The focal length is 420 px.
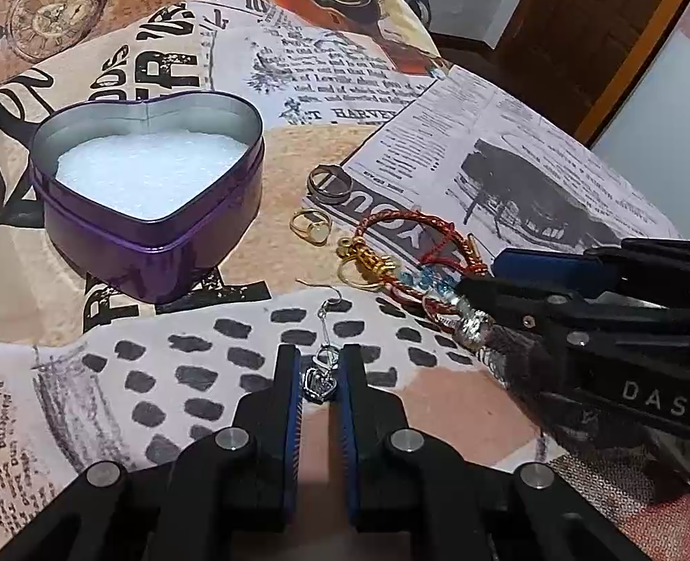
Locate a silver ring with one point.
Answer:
(326, 182)

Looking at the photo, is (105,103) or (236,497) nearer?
(236,497)

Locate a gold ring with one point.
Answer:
[311,224]

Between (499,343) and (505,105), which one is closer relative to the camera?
(499,343)

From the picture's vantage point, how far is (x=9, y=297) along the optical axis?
127 millimetres

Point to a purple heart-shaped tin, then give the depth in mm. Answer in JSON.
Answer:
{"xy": [148, 202], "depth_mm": 134}

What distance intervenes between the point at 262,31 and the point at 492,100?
195 millimetres

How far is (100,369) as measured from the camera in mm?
112

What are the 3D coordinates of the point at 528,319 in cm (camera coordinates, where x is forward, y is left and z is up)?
(13.4, -6.3, -1.4)

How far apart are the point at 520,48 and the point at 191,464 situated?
2.252m

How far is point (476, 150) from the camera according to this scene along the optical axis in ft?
0.834

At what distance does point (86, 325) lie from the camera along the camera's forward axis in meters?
0.123

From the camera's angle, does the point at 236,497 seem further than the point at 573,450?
No

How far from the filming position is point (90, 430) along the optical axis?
97 millimetres

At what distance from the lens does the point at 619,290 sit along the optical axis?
0.156 meters

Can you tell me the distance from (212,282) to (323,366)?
5.1cm

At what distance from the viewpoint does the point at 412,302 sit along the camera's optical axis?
166 mm

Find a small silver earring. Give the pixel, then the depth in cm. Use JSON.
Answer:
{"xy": [321, 377], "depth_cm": 12.7}

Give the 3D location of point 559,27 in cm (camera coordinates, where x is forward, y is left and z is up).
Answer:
(151.3, -102.5, 115.4)

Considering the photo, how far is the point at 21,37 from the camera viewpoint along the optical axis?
0.302 metres

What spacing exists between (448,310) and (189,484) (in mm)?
124
